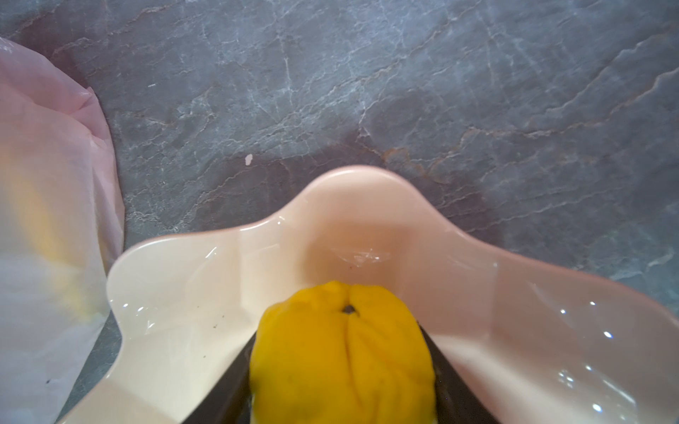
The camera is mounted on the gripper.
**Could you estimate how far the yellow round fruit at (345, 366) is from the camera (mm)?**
64 millimetres

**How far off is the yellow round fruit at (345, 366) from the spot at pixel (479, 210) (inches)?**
5 inches

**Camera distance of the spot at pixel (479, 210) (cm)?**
14 centimetres

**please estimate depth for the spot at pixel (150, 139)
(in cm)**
18 centimetres

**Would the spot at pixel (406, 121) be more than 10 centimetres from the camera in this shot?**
yep

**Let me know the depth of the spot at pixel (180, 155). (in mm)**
172 millimetres

